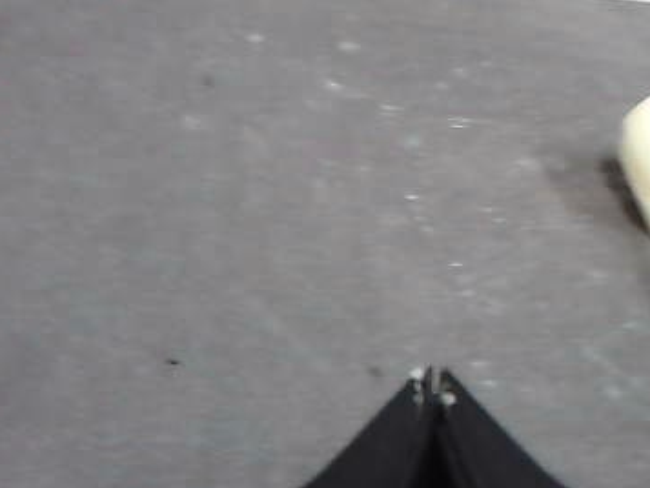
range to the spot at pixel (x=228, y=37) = 58 centimeters
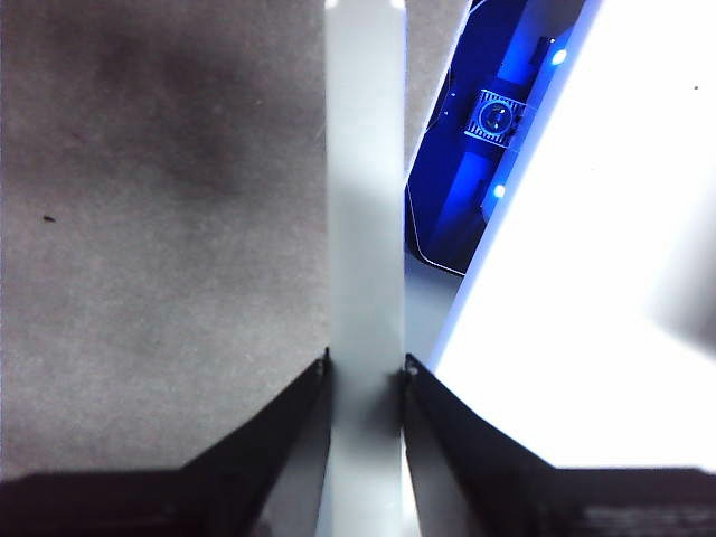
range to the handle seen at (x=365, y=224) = 12 centimeters
